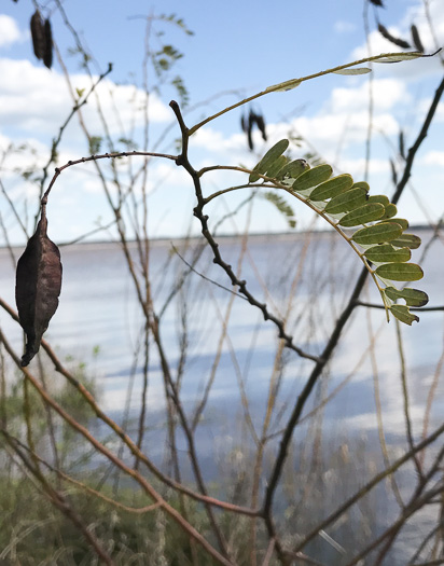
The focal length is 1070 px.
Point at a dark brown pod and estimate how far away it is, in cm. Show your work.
Position in the image: (37, 287)
Edge pixels: (26, 364), (43, 205)
Apparent span = sqrt((43 - 26)^2 + (364 - 205)^2) = 160 px
Actual span: about 6.4 cm
Distance from the camera = focal length * actual span / apparent span = 1070 * 6.4 / 160 = 42.8 cm
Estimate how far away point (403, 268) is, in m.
0.480
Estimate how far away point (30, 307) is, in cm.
42.9
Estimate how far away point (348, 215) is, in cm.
49.1
